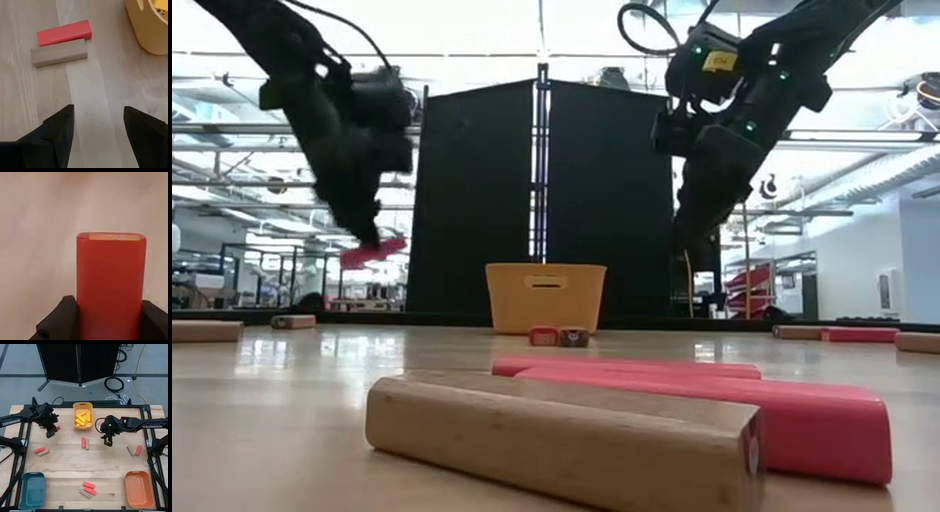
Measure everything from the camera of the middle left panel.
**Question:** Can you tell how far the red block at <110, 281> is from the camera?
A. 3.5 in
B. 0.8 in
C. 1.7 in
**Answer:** A

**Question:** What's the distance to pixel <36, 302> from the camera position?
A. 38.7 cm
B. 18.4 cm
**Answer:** B

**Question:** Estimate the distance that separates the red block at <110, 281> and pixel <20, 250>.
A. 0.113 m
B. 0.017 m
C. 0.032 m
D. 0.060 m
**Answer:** A

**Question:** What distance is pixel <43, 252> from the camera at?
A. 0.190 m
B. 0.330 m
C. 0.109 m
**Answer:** A

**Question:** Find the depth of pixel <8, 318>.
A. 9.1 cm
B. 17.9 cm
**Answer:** B

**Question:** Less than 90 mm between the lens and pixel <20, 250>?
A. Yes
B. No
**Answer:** B

